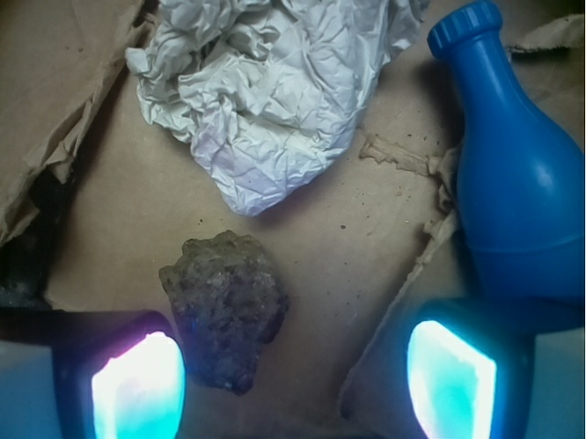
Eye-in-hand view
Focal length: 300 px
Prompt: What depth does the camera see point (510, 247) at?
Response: approx. 2.7 in

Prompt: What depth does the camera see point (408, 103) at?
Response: approx. 3.4 in

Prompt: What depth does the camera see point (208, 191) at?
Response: approx. 3.6 in

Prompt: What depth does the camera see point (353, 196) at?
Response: approx. 3.6 in

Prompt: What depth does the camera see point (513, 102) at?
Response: approx. 2.6 in

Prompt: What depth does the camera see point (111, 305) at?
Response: approx. 3.7 in

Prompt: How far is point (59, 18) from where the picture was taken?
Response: approx. 3.4 in

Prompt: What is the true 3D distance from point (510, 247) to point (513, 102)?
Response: approx. 1.4 in

